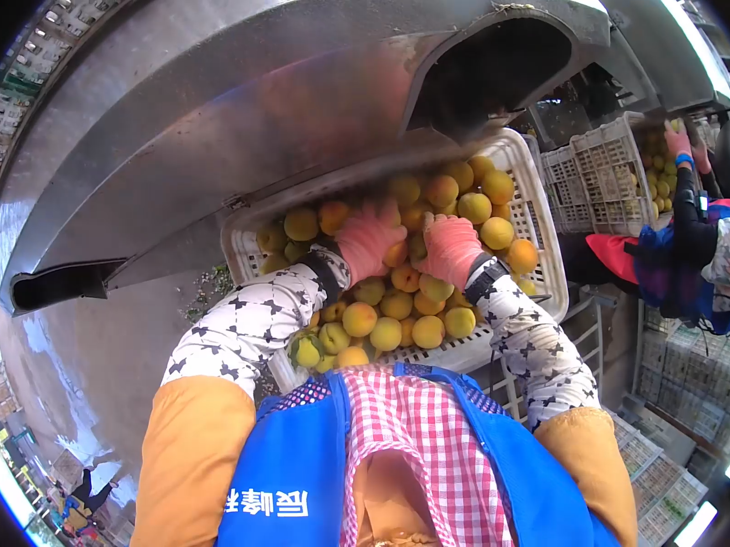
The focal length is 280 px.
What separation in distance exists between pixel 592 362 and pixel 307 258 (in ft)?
6.482

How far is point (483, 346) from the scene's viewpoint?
0.444 meters

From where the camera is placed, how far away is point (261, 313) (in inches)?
10.94

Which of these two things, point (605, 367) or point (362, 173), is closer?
point (362, 173)

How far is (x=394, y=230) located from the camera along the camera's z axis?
1.440ft

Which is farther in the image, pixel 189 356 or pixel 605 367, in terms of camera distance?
pixel 605 367

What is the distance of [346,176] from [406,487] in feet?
1.261

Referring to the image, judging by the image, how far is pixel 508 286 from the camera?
33.9 centimetres

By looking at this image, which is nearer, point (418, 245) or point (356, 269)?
point (356, 269)

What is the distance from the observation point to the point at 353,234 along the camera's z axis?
406 millimetres

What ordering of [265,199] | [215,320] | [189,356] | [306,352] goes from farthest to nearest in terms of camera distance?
[306,352], [265,199], [215,320], [189,356]

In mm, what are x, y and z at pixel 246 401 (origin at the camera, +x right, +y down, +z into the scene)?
(-106, 113, 213)

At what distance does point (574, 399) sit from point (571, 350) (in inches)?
3.20

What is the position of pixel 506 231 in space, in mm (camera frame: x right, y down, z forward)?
(256, -78, 460)

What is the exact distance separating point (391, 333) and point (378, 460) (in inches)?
12.93

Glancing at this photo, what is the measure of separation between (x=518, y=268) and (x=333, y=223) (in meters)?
0.346

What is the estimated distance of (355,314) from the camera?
1.549 feet

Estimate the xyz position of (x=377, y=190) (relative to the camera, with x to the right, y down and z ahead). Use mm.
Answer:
(23, -150, 493)

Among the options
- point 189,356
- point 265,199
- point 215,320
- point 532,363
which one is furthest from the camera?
point 265,199

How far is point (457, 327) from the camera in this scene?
1.583 ft

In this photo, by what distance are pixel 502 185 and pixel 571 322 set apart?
1396mm

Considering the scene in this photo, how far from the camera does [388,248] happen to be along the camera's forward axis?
0.439 meters

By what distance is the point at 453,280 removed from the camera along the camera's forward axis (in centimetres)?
38.8
